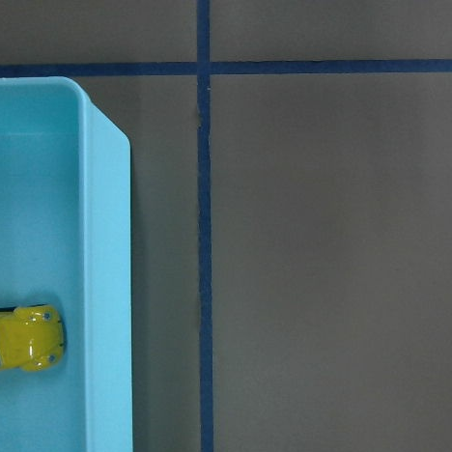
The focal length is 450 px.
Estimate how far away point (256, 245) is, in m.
0.355
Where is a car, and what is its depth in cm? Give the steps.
Position in the image: (22, 337)
Edges: (20, 306), (23, 370)
Apparent size = sqrt((23 - 20)^2 + (370 - 306)^2) = 64 px
Real size ≈ 4.6 cm
Distance from the camera = focal length * real size / apparent size = 450 * 4.6 / 64 = 32.3 cm
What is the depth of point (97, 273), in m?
0.271
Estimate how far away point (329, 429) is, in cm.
35.6
